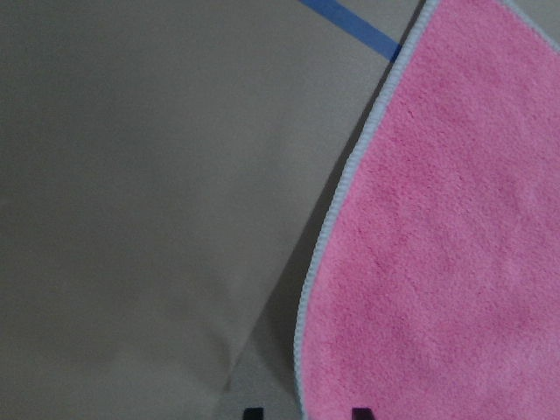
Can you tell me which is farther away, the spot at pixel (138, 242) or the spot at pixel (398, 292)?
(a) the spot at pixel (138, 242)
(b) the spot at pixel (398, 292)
b

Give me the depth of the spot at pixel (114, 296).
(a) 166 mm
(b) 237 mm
a

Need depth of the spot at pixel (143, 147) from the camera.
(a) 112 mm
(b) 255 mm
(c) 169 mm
c

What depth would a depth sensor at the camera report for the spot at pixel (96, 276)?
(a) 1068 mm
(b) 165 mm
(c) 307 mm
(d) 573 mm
b

